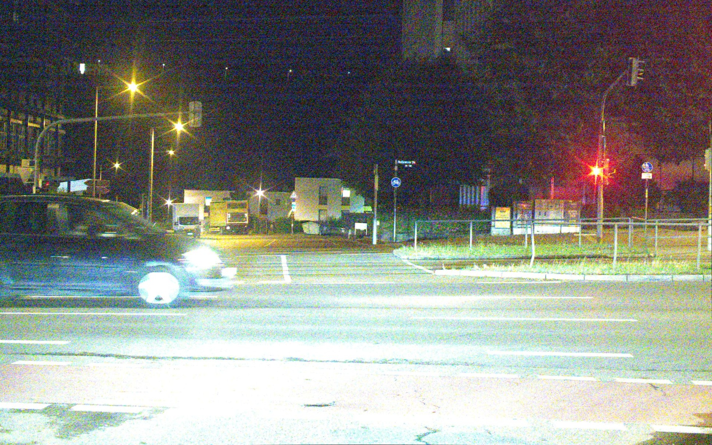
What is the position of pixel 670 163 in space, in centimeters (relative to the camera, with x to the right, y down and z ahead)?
(1549, -266, 6214)

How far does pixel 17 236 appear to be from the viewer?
59.9 ft

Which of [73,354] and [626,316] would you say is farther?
[626,316]

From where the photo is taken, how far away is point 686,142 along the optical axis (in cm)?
5693

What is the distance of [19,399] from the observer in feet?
32.2

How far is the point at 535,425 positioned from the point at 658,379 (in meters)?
3.18

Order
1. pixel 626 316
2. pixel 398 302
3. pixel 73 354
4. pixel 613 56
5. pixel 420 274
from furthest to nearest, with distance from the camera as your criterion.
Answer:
pixel 613 56 > pixel 420 274 > pixel 398 302 > pixel 626 316 > pixel 73 354

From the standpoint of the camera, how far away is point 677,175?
204 ft

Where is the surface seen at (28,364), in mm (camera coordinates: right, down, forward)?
(-3060, 1370, 11965)

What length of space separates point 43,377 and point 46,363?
34.6 inches

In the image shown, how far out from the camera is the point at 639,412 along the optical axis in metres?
9.98

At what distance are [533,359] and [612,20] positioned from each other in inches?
1770

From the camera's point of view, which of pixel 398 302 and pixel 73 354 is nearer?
pixel 73 354

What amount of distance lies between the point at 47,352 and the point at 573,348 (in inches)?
223

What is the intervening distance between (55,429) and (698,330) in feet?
31.8

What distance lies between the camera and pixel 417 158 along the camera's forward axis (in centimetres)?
5828

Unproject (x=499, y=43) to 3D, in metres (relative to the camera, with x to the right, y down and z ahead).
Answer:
(7.27, -8.61, 63.21)

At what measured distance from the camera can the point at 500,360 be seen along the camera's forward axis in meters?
13.2

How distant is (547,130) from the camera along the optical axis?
5095 cm

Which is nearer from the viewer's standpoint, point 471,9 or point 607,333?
point 607,333

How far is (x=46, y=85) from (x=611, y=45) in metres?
32.4

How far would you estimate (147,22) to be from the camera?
1092 inches

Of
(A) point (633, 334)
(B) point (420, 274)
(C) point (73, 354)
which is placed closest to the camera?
(C) point (73, 354)
